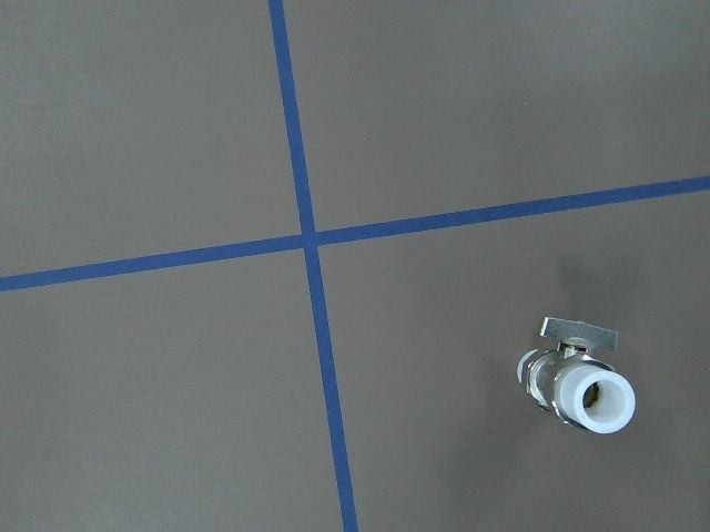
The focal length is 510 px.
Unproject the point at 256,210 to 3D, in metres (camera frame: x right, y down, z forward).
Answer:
(-0.070, -0.041, 0.367)

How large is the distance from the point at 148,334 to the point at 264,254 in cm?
10.0

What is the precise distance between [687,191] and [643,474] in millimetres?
206

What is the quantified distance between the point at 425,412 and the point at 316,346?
91mm

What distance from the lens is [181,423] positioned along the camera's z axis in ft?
1.198

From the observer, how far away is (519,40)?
14.53 inches

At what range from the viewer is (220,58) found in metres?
0.368

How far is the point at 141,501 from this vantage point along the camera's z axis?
36.5cm

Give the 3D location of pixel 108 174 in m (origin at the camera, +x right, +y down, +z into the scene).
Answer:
(-0.176, -0.067, 0.366)

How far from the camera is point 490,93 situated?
0.369 meters

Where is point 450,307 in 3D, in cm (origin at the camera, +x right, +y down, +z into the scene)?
(6.8, 2.8, 36.7)

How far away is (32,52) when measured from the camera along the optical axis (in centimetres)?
36.7

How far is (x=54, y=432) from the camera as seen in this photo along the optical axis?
365mm

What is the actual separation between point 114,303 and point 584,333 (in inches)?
12.43

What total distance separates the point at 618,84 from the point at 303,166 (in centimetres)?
23.4

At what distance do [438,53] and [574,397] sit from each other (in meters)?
0.248

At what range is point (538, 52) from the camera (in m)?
0.369

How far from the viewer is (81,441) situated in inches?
14.37
